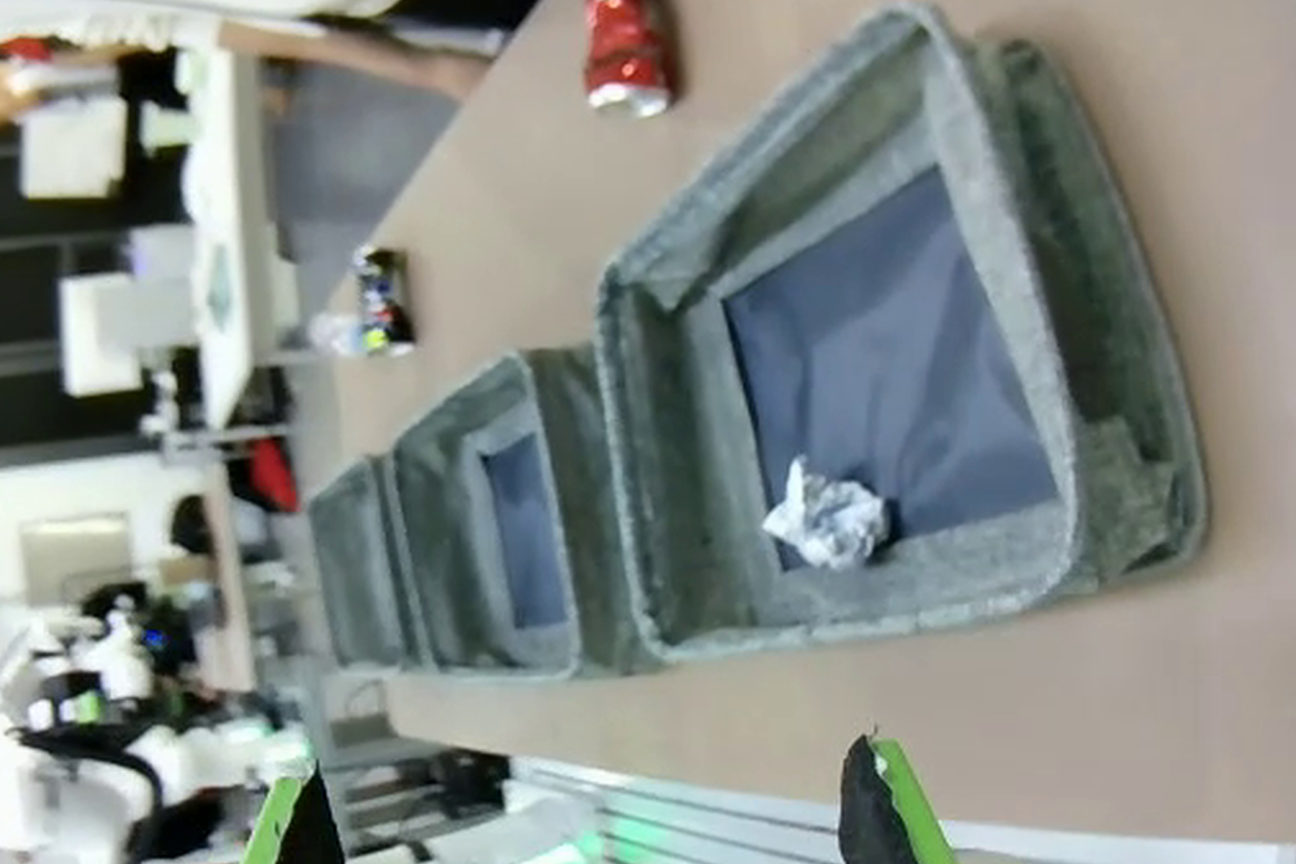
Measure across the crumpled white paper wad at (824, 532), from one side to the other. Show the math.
Physical size ~ 4.6 cm
Opposite edges: (808, 565), (849, 482)
Apparent size = sqrt((849 - 808)**2 + (565 - 482)**2) = 93 px
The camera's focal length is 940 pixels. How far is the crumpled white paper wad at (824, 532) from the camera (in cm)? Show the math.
Depth = focal length * physical size / apparent size = 940 * 4.6 / 93 = 46.5 cm
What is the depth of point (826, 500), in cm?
44.6
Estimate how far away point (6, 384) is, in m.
5.518
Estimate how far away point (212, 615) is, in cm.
259.0
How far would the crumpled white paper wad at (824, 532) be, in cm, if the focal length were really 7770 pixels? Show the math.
Depth = focal length * physical size / apparent size = 7770 * 4.6 / 93 = 384.3 cm
